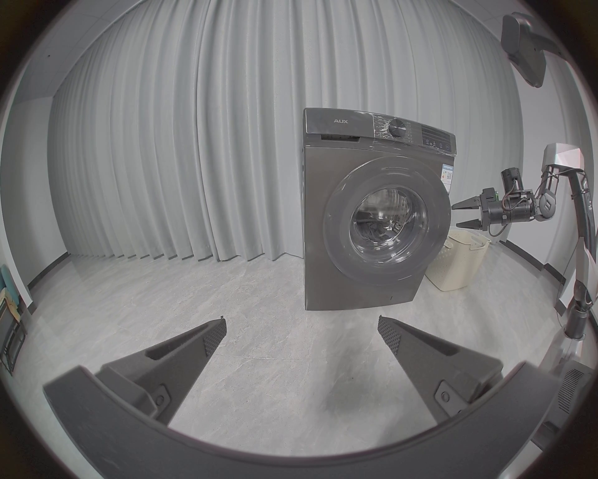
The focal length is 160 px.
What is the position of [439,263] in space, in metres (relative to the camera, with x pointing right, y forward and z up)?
(0.875, 0.798, -0.153)

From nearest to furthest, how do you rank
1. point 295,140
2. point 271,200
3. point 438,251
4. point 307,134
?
1. point 307,134
2. point 438,251
3. point 295,140
4. point 271,200

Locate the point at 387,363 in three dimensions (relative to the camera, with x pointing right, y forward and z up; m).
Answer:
(0.352, 0.482, -0.488)

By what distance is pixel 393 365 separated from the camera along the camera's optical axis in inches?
18.50

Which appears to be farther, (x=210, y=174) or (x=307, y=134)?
(x=210, y=174)

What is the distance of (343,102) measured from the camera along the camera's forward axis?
2.587 feet

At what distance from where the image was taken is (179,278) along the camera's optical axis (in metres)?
0.983

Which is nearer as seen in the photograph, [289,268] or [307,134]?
[307,134]

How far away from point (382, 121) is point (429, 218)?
372 mm

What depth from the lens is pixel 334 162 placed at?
46.1cm

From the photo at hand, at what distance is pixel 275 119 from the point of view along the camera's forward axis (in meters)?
0.838

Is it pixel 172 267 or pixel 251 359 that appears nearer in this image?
pixel 251 359

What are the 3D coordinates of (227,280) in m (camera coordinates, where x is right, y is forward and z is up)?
(-0.461, 0.988, -0.272)

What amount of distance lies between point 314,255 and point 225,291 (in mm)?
628

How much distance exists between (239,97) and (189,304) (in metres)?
1.257

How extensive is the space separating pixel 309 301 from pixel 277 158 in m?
0.846

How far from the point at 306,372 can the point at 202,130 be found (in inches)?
52.45

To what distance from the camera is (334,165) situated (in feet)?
1.527

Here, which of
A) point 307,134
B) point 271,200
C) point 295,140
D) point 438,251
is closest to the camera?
point 307,134

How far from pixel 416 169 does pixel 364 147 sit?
0.190 m

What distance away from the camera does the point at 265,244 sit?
1.158m

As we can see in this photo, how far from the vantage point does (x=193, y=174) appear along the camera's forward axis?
0.938 metres

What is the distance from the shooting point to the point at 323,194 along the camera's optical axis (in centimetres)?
50.8
